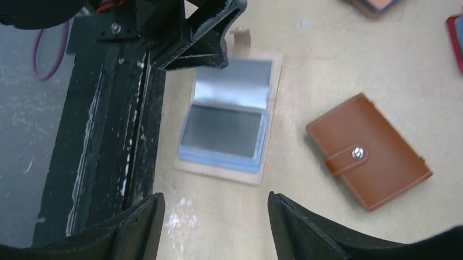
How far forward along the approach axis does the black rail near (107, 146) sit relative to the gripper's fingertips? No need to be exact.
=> 139 millimeters
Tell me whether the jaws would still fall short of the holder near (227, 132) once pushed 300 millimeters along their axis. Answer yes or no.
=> no
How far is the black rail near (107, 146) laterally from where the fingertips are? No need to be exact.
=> 142 millimeters to the left
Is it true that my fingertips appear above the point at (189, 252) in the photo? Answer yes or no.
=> yes
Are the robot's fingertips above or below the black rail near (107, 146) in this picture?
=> below
